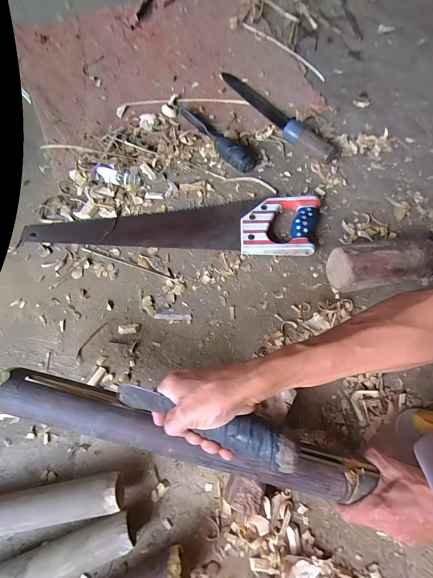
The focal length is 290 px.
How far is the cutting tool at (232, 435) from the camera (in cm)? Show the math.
Opposite edges: (121, 385), (298, 460)
Actual size across the line of sight ≈ 19.2 cm
Apparent size = √((298 - 121)² + (460 - 385)²) = 192 px
Depth = focal length × actual size / apparent size = 290 × 19.2 / 192 = 29.0 cm
